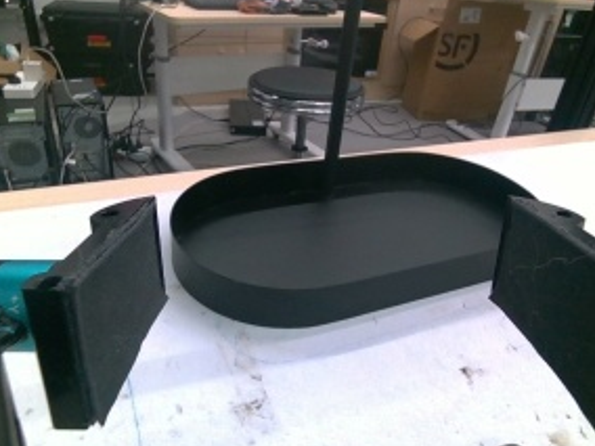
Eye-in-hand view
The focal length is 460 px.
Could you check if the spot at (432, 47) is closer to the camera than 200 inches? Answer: yes
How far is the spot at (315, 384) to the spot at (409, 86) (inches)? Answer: It's about 112.7 inches.
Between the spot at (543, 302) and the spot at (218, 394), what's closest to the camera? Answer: That's the spot at (543, 302).
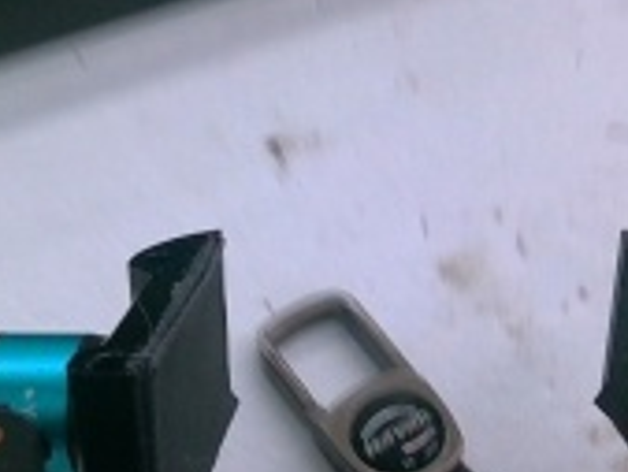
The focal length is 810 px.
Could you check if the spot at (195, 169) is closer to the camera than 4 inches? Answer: no
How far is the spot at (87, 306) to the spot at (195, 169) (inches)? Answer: It's about 1.6 inches.
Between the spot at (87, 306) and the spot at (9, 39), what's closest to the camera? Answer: That's the spot at (87, 306).
